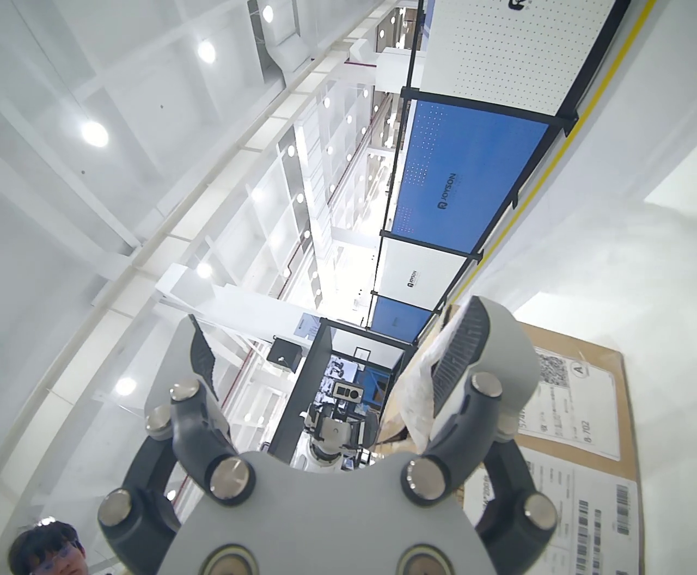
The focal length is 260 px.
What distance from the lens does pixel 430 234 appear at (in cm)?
268.2

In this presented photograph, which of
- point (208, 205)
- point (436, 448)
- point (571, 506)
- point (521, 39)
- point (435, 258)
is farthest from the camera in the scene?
point (208, 205)

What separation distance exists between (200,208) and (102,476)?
3.786 meters

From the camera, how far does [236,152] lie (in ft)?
13.927

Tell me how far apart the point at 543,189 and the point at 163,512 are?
7.763ft

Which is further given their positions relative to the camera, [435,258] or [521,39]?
[435,258]

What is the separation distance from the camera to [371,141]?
645.5cm

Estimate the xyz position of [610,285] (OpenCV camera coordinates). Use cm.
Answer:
(27.9, -0.9, 25.3)

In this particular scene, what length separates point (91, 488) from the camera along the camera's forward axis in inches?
123.53

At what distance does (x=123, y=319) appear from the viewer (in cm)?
303.6

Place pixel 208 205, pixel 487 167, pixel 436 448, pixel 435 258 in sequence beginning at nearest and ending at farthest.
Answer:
1. pixel 436 448
2. pixel 487 167
3. pixel 435 258
4. pixel 208 205

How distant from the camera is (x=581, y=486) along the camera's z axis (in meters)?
0.168

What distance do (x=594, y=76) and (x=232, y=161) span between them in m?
4.362

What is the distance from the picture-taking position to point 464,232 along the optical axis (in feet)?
8.257

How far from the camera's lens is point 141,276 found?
3289 millimetres

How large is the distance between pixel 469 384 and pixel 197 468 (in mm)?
72

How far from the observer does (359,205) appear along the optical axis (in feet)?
21.617

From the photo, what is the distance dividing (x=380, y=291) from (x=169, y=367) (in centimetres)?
346.9

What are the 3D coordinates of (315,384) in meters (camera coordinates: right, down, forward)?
(-0.102, 0.378, 1.076)

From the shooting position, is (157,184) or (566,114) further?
(157,184)

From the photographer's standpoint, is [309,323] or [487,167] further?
[309,323]

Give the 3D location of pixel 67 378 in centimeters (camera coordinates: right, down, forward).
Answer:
(-298.4, 92.2, 274.5)

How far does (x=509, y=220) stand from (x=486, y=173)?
462 millimetres
